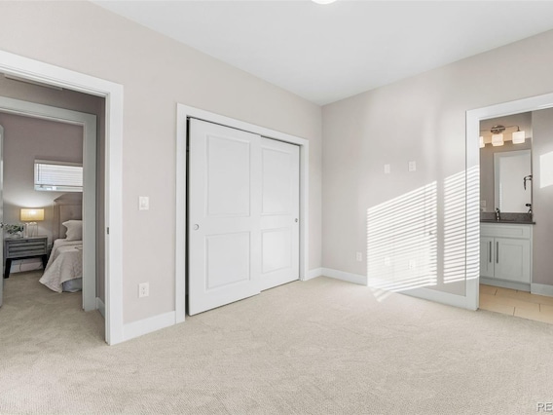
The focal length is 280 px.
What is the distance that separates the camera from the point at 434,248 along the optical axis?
3.22m

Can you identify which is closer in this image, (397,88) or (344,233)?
(397,88)

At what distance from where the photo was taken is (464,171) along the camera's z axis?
2.96m

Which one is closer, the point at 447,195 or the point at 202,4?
the point at 202,4

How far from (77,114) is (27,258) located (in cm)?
334

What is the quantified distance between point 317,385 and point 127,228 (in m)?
1.91

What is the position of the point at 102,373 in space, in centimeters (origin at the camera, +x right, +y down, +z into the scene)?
(-114, 110, 191)

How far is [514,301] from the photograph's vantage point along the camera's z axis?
3.19 meters

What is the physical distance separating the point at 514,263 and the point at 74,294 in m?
5.78

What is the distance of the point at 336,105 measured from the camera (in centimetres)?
424

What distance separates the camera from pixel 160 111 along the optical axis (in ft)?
8.63

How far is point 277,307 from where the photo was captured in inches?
123

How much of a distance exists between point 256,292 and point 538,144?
4.05 metres

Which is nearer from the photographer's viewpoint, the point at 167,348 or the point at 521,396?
the point at 521,396

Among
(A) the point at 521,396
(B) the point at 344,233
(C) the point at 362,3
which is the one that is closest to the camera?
(A) the point at 521,396

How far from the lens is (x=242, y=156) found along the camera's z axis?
11.0 feet

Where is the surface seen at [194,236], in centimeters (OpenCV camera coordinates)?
(-83, 29, 291)

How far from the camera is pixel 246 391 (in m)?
1.70

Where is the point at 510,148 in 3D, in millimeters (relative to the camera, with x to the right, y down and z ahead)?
(3586, -901, 4153)

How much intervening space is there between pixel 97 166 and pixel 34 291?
2.06 m

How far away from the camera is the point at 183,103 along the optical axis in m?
2.79

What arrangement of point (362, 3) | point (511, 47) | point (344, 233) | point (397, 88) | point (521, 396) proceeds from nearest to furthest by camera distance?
point (521, 396) → point (362, 3) → point (511, 47) → point (397, 88) → point (344, 233)

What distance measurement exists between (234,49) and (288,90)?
1153 mm
